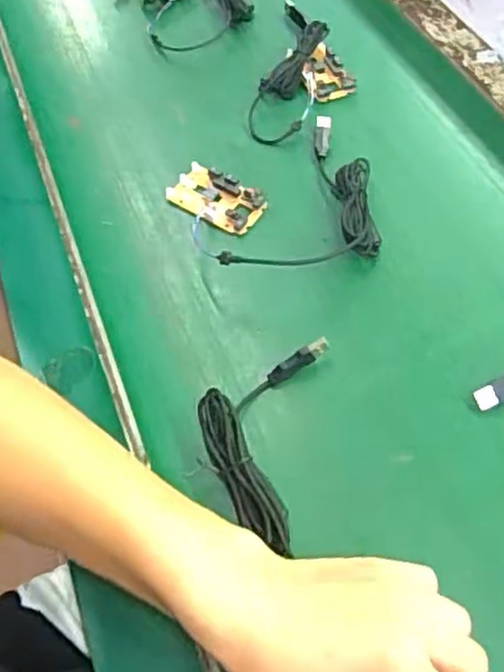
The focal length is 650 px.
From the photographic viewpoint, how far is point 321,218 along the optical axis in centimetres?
54.2

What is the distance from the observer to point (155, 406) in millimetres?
490

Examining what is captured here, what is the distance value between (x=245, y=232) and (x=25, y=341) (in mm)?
181

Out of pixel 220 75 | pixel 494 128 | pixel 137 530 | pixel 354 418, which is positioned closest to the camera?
pixel 137 530

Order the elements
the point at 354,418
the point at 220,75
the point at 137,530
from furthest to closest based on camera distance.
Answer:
the point at 220,75 → the point at 354,418 → the point at 137,530

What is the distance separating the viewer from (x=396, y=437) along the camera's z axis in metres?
0.466

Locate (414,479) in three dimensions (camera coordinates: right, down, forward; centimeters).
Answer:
(10.8, 8.9, 45.6)

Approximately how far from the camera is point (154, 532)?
0.385m

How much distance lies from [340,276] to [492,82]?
0.921ft

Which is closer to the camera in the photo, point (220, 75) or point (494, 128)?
point (494, 128)

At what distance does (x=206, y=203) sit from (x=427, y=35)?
12.85 inches

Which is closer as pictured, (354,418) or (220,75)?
(354,418)

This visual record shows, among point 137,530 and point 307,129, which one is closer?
point 137,530

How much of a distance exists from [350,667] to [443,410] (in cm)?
17.8

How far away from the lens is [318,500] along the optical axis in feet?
1.496

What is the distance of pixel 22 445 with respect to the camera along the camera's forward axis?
15.40 inches

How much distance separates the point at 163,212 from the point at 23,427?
23.1cm

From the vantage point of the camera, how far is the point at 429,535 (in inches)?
17.42

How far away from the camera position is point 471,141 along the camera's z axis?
1.870ft

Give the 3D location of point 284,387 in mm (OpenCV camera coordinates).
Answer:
(25, 32, 485)

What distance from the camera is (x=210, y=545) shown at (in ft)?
1.265

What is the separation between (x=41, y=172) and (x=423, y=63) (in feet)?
1.300

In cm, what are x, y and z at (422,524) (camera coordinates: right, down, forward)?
(11.0, 11.3, 44.5)
